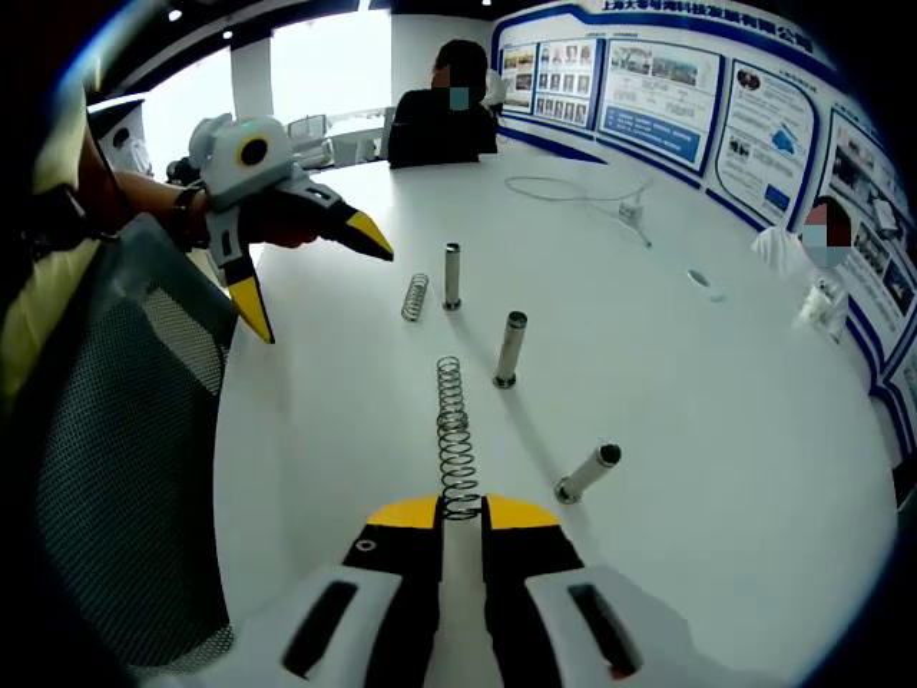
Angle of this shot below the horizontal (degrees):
47
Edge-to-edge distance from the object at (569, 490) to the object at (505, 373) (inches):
3
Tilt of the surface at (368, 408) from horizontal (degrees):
0
